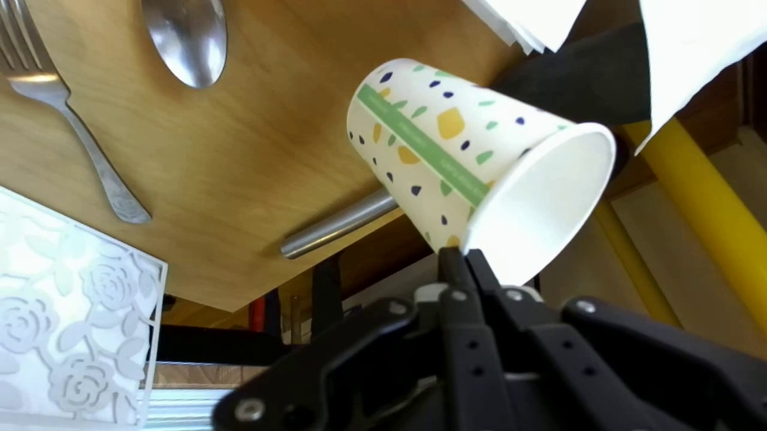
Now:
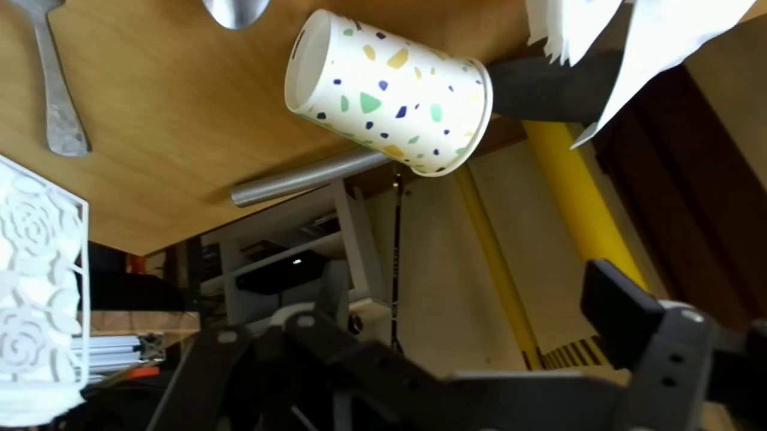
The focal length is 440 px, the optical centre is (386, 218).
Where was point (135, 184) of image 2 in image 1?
[198, 244]
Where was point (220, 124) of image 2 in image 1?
[248, 180]
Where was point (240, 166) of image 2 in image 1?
[283, 219]
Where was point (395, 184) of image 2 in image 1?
hidden
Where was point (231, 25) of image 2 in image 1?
[195, 84]
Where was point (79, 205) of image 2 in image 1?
[160, 266]
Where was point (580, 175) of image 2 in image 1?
[715, 192]
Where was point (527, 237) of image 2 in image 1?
[704, 282]
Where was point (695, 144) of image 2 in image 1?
out of view
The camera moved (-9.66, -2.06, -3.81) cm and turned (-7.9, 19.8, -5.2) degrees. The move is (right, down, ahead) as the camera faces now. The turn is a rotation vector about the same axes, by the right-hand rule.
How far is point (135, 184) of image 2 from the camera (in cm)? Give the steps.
Same point in image 1: (198, 244)
Lens distortion: small
With the camera's turn undone = (198, 244) rotated by (7.9, -19.8, 5.2) degrees = (-24, 152)
Parallax in x = -24 - 135 = -159 px
Pixels from centre = -24 - 386 = -410 px
Depth = (focal length * move right - pixels from centre * move ahead) / parallax = (440 * (-9.66) - (-410) * (-3.81)) / (-159) = (-4250.4 - 1562.1) / (-159) = -5812.5 / (-159) = 36.6 cm
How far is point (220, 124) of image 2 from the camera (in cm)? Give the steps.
Same point in image 1: (248, 180)
Lens distortion: small
With the camera's turn undone = (248, 180) rotated by (7.9, -19.8, 5.2) degrees = (53, 80)
Parallax in x = 53 - 220 = -167 px
Pixels from centre = 53 - 386 = -333 px
Depth = (focal length * move right - pixels from centre * move ahead) / parallax = (440 * (-9.66) - (-333) * (-3.81)) / (-167) = (-4250.4 - 1268.73) / (-167) = -5519.13 / (-167) = 33.0 cm
